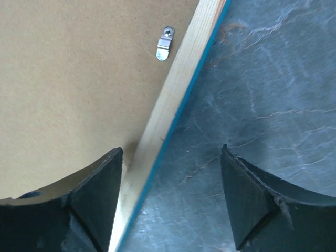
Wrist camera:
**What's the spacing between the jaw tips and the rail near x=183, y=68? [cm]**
Around 5.7 cm.

